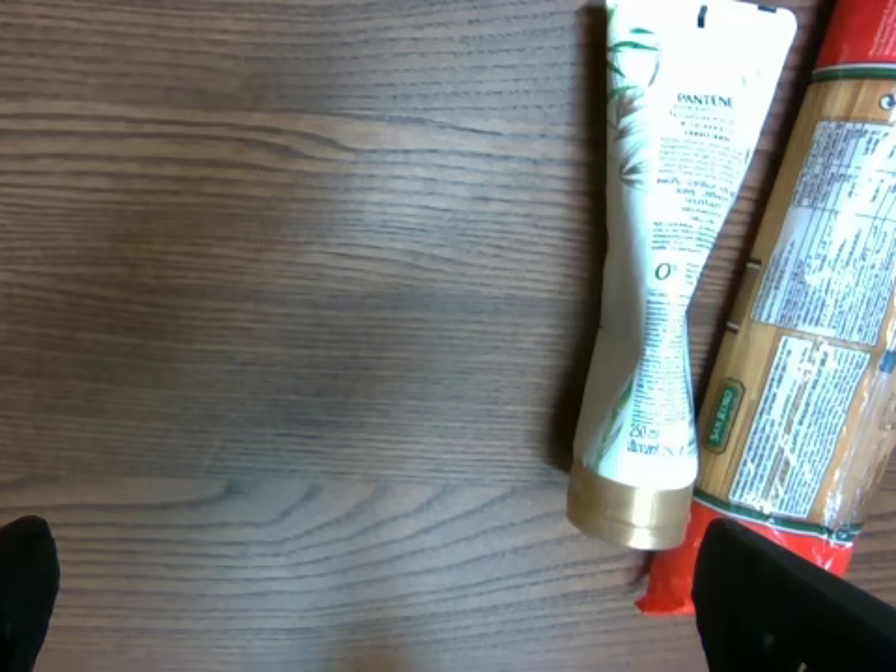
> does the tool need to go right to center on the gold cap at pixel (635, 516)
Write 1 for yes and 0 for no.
1
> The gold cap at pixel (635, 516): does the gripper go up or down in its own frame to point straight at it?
down
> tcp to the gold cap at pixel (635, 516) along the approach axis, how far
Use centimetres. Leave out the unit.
11.0
